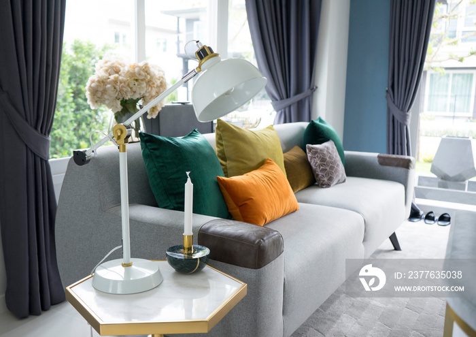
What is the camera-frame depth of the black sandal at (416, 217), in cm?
412.9
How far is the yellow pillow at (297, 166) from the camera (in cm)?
293.2
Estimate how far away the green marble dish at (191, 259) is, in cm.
132.4
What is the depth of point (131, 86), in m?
2.00
